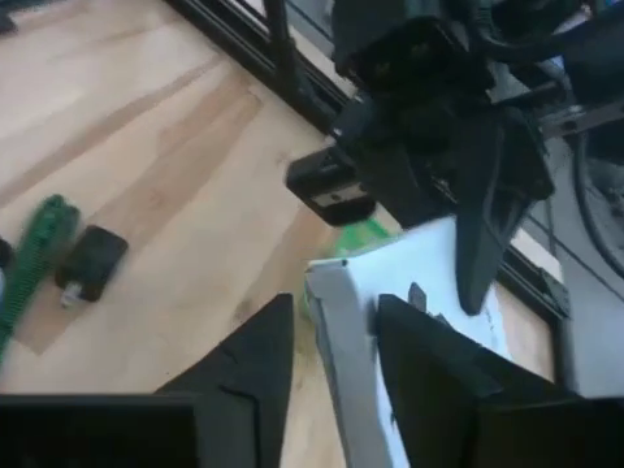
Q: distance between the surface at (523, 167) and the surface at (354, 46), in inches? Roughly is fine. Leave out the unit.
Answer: 4
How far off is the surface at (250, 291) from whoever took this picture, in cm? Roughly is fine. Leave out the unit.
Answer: 36
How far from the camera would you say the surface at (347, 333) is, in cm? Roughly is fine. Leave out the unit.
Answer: 11
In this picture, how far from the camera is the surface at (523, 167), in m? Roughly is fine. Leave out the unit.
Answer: 0.19
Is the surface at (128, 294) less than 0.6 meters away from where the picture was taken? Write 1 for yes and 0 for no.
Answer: 1
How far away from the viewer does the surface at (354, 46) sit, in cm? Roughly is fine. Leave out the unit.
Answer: 18
